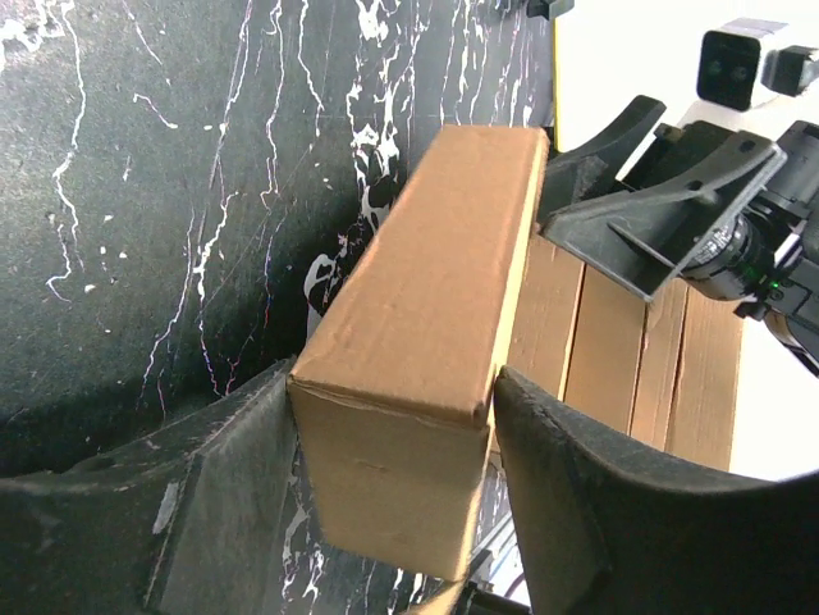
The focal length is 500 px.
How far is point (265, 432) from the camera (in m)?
0.11
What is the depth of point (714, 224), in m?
0.26
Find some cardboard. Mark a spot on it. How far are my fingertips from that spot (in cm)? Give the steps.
Where the fingertips would meet: at (394, 375), depth ≈ 14.9 cm
Cardboard: at (393, 374), depth ≈ 12.6 cm
Forward = object depth − fingertip depth = 12.6 − 14.9 = -2.3 cm
Right of the fingertips ≈ 0.0 cm
Down from the fingertips ≈ -0.3 cm
Distance = √(forward² + right² + down²) = √((-2.3)² + 0.0² + (-0.3)²) = 2.3 cm
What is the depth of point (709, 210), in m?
0.26
